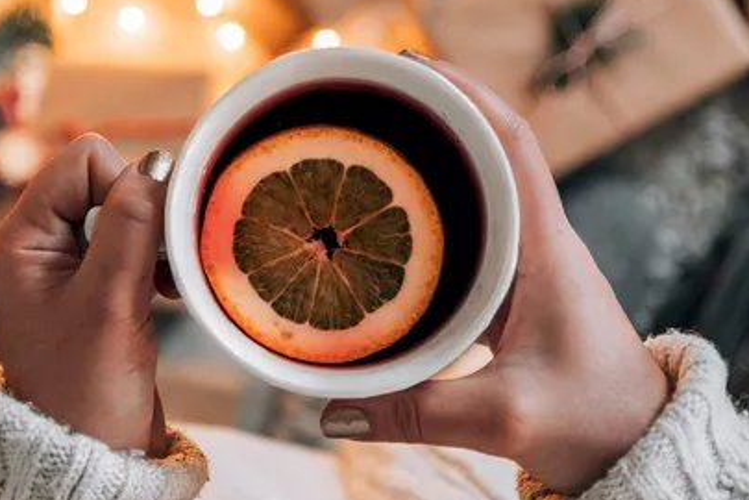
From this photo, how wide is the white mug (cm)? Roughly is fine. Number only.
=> 9
